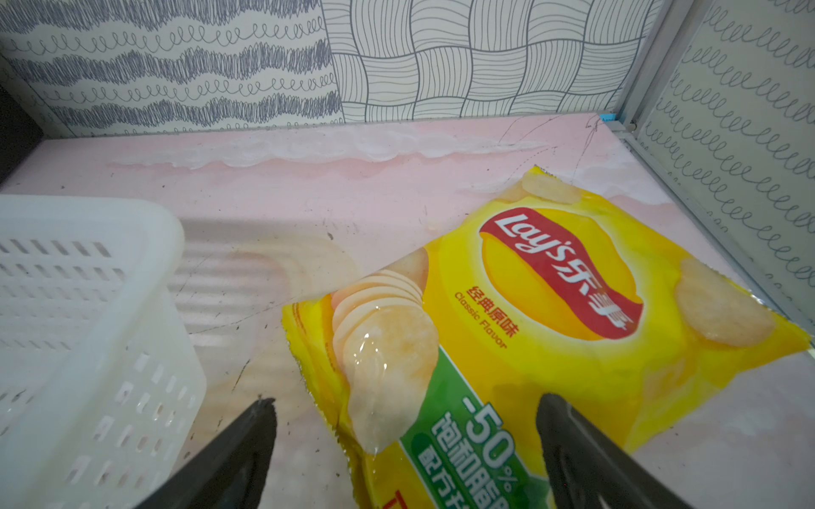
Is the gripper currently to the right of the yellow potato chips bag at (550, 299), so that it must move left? No
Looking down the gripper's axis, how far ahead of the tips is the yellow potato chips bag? Moving straight along its axis, the tool tip reaches the level of the yellow potato chips bag after 4.1cm.
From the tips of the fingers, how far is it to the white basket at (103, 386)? From the end effector fingertips to the white basket it is 8.7cm.
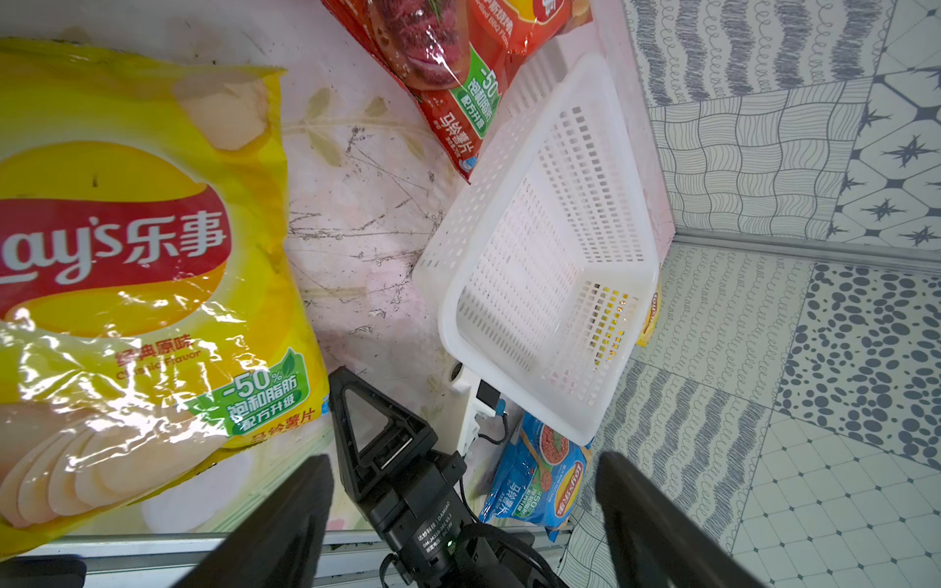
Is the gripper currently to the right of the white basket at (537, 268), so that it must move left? No
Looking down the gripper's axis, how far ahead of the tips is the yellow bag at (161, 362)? Moving straight along its axis, the tool tip reaches the level of the yellow bag at (161, 362) after 6.1cm.
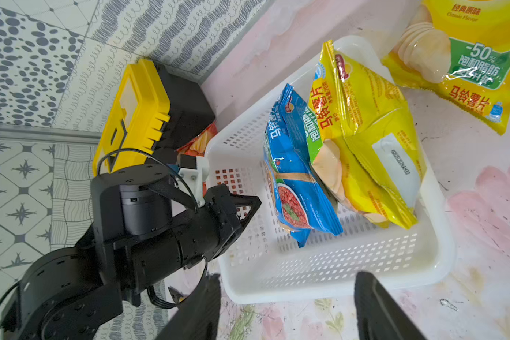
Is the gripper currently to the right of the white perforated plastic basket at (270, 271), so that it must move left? Yes
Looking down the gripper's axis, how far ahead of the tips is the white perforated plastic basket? Moving straight along its axis, the tool tip reaches the level of the white perforated plastic basket after 23.0cm.
